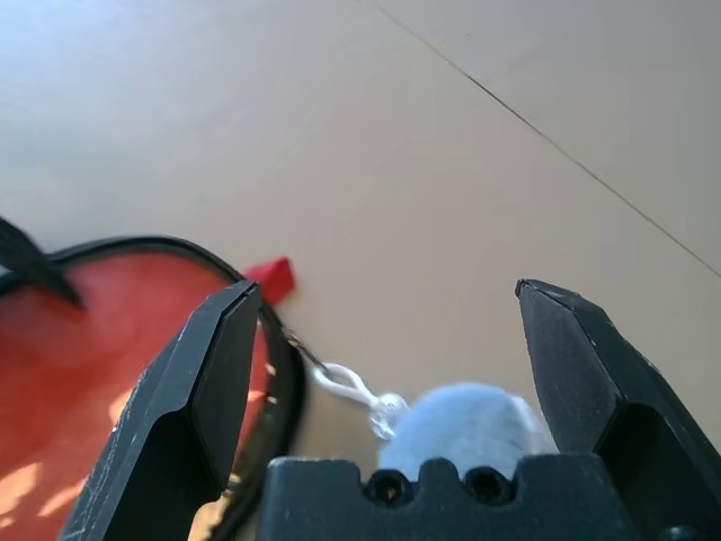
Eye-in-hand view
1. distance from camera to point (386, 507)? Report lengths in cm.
5.5 cm
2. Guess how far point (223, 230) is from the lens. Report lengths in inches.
11.3 in
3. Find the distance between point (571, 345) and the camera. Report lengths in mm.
91 mm
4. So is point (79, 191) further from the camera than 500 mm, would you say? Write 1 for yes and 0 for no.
0
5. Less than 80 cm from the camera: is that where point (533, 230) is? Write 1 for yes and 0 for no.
1
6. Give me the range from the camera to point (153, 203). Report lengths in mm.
292 mm
